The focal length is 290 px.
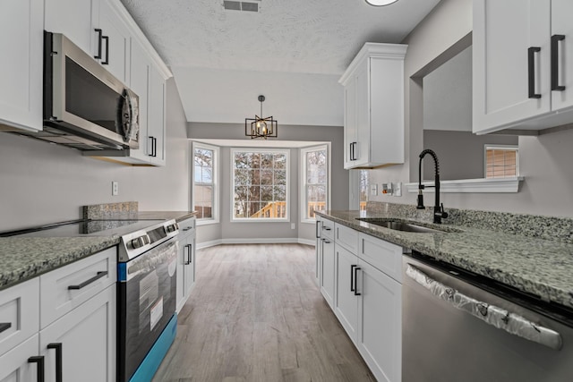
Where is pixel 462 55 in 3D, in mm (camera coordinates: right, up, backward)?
(1905, 1473, -3094)

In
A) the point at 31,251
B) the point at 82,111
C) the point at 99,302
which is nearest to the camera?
the point at 31,251

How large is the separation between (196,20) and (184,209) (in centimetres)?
351

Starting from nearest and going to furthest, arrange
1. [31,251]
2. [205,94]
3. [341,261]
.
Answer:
[31,251], [341,261], [205,94]

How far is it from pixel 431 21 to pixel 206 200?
484cm

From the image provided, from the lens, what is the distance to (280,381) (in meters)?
1.73

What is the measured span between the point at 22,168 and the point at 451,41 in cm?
283

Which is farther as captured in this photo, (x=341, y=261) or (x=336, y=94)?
(x=336, y=94)

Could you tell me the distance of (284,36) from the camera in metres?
2.61

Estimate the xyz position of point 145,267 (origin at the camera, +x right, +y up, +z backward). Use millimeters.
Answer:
(-769, -420, -1558)

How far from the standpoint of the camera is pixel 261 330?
92.3 inches

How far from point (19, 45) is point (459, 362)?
1.99 metres

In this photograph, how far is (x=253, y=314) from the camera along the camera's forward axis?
2.64 meters

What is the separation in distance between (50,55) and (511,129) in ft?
6.92

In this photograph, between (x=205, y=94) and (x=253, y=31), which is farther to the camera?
(x=205, y=94)

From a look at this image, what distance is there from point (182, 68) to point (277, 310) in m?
3.85

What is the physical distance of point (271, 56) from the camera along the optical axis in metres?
3.03

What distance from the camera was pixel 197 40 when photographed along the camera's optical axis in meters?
2.72

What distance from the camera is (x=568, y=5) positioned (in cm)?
91

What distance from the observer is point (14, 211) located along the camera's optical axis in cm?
152

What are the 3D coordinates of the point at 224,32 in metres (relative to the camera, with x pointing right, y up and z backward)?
(-0.56, 1.43, -2.59)

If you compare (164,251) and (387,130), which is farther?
(387,130)

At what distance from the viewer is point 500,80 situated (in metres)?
1.18
